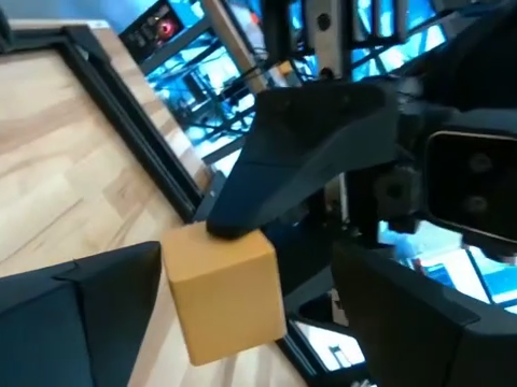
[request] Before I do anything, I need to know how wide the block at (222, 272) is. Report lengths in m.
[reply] roughly 0.029 m
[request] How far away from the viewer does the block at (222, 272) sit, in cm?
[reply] It's 9.3 cm away.
